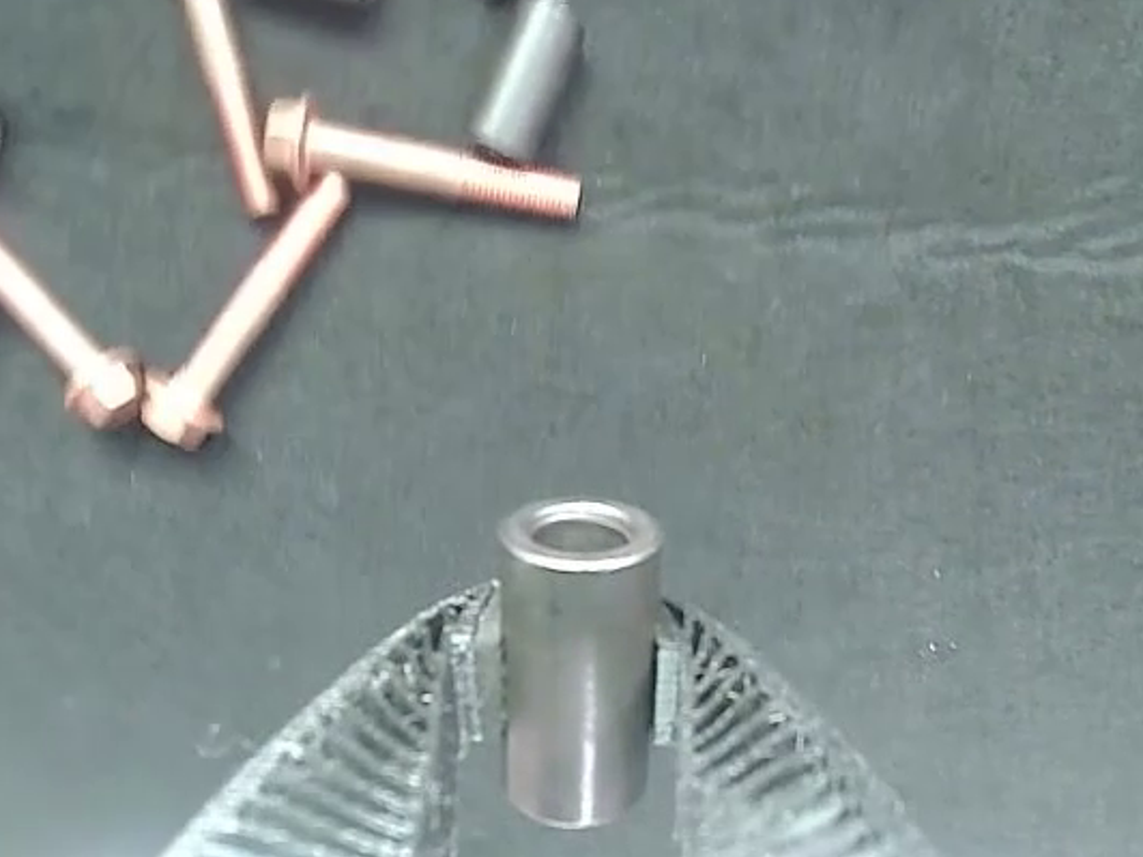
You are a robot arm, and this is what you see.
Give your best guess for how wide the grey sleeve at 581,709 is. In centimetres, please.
1.8 cm
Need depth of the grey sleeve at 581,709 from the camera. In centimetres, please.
11.7 cm
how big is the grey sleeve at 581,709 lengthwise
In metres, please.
0.041 m
